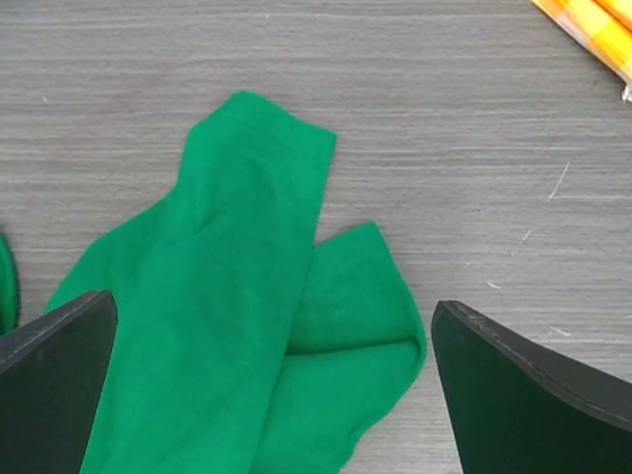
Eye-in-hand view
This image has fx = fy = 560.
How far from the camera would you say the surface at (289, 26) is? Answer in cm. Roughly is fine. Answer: 38 cm
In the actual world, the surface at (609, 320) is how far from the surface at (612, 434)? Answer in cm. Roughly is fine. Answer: 31 cm
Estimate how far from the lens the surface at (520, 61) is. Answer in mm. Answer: 378 mm
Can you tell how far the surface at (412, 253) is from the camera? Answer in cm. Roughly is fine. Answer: 35 cm
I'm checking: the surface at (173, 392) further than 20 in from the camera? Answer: nope
